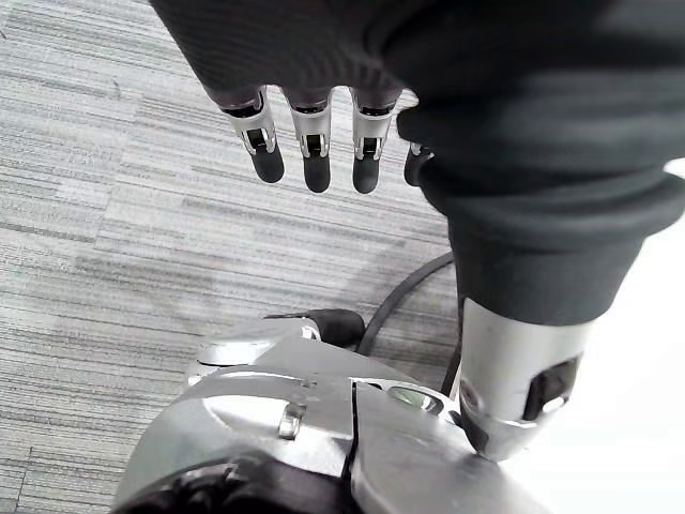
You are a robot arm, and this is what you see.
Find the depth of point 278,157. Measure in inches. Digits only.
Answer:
7
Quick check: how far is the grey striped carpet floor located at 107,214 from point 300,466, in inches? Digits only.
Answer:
24
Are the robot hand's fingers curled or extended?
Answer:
Mostly extended
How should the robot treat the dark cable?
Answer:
Move slowly around it so that it doesn't get snagged or pulled.
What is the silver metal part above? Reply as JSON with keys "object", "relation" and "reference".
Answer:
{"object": "silver metal part", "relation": "above", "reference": "floor"}
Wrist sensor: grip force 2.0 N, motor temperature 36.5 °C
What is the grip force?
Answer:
2.0 N
